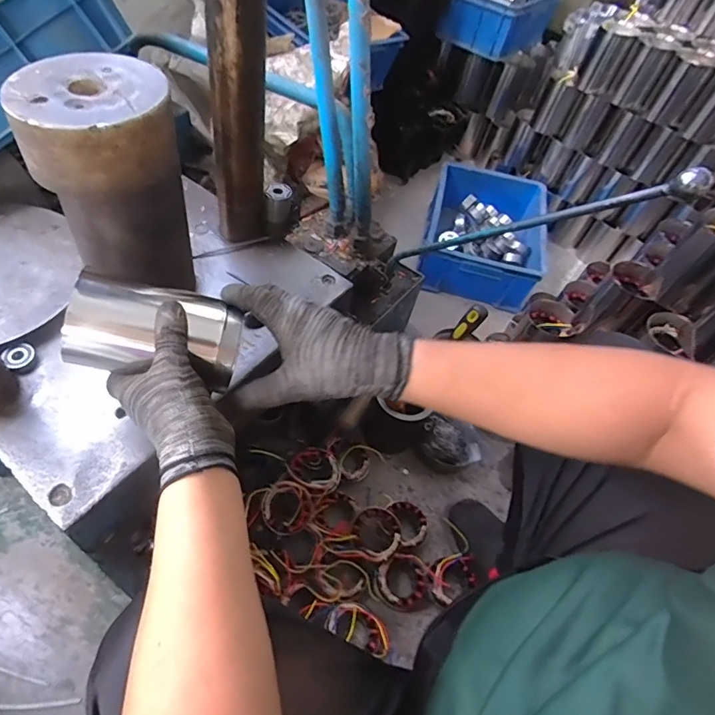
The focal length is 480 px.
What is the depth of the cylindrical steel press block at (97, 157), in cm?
53.0
